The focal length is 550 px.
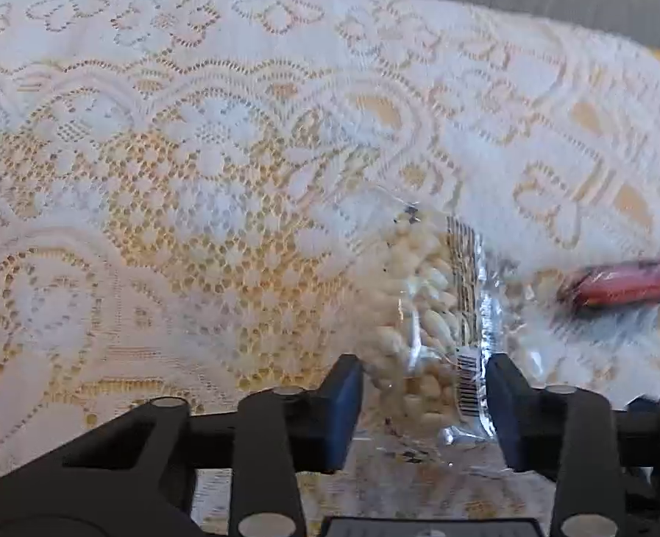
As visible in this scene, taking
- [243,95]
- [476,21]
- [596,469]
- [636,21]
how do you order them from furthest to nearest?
[636,21] → [476,21] → [243,95] → [596,469]

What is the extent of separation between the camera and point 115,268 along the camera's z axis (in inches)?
8.23

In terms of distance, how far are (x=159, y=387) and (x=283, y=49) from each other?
19.3 cm

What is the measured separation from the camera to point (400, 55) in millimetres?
300

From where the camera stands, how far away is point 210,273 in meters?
0.213

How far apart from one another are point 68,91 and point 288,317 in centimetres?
16.9

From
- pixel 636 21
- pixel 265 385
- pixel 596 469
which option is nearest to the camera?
pixel 596 469

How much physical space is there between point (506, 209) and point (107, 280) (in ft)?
0.594

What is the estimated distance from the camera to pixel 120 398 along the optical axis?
0.602 ft

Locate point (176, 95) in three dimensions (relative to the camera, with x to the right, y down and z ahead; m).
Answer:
(-0.080, -0.085, 0.262)

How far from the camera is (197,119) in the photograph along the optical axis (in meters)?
0.254

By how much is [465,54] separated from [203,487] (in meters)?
0.277

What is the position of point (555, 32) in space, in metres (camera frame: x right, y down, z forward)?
(0.158, -0.171, 0.345)

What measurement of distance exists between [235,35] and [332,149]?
99 millimetres

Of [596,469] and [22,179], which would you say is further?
[22,179]

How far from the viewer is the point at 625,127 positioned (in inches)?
11.83

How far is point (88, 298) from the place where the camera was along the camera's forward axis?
201 mm

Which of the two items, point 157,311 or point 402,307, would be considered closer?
point 402,307

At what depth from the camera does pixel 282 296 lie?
21.4 cm

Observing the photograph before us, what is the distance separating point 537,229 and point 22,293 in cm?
23.1

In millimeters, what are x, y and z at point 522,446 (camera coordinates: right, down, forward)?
(35, 34, 95)

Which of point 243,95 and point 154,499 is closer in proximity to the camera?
point 154,499

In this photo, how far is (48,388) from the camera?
181 mm
